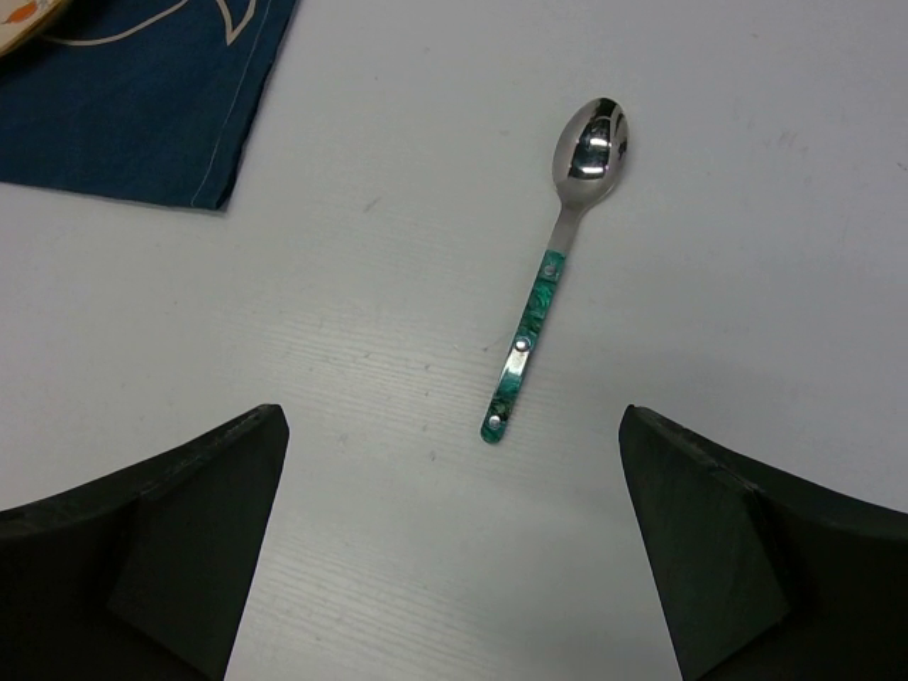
Q: how far away is the spoon at pixel (590, 152) from the camera in this shot
I need it in centimetres. Just the number.
A: 32.3
Q: left or right for the spoon at pixel (590, 152)
A: right
